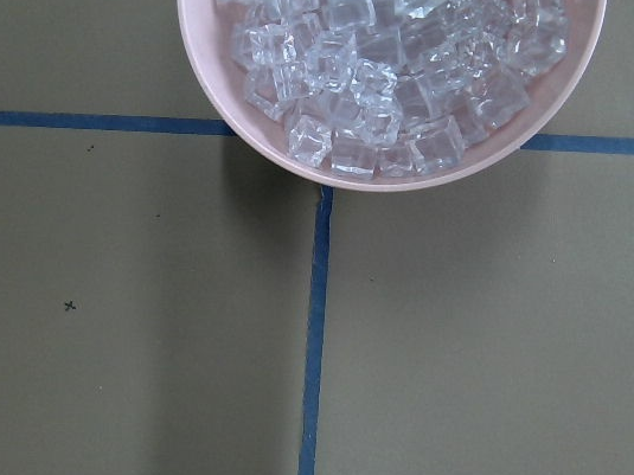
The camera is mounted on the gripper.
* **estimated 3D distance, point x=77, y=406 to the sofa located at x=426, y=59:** sofa not visible
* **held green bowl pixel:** no held green bowl in this image
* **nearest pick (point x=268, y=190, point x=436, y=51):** point x=436, y=51
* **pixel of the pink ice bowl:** x=395, y=74
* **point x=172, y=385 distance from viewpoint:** 36.1 centimetres
